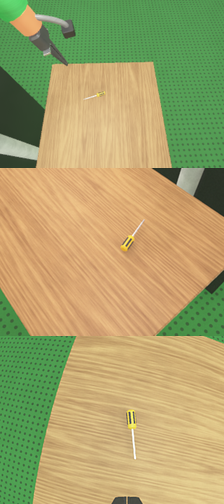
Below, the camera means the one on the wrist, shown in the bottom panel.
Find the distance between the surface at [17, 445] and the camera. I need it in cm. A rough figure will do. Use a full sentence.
From the viewpoint of this photo, the surface at [17, 445] is 119 centimeters away.

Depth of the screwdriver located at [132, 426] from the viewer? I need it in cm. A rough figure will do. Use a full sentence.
Along the camera's viewing axis, the screwdriver located at [132, 426] is 38 centimeters out.

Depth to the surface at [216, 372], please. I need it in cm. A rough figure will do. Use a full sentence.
The camera is separated from the surface at [216, 372] by 41 centimeters.

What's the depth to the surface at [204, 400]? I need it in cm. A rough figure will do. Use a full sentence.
The distance from the camera to the surface at [204, 400] is 40 centimeters.

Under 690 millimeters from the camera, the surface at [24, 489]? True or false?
false

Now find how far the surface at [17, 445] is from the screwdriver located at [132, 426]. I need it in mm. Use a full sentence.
Taking depth into account, the screwdriver located at [132, 426] and the surface at [17, 445] are 1102 millimeters apart.

